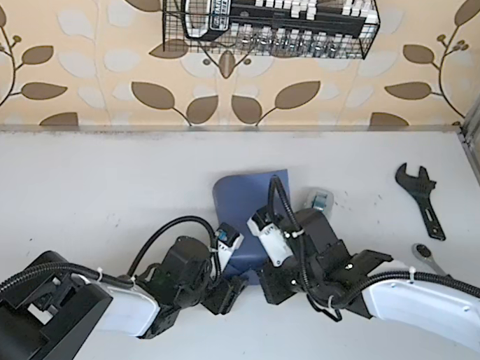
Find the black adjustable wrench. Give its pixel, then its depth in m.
(420, 185), 1.107 m
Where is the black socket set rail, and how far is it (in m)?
(210, 8), 0.851 m
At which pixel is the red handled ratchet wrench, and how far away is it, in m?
(419, 249), 1.003 m
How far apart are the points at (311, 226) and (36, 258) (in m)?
0.36
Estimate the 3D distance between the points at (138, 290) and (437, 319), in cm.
36.7
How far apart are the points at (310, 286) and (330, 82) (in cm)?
60.8
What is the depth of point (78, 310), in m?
0.52
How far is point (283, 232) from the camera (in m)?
0.72
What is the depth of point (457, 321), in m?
0.53
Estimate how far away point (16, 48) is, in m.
1.09
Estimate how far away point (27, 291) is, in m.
0.53
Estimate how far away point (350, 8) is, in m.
0.83
